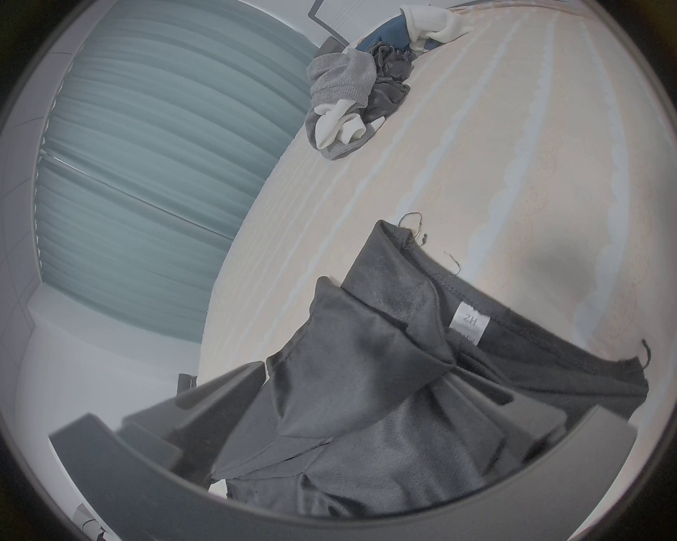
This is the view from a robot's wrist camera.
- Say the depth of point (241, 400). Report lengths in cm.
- 6.3 cm
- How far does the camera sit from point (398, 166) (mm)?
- 176 mm
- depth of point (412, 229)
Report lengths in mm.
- 140 mm
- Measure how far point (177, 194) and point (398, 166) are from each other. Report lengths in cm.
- 166.5 cm
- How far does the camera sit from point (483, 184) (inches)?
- 4.1 in
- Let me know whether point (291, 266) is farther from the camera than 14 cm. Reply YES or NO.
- YES
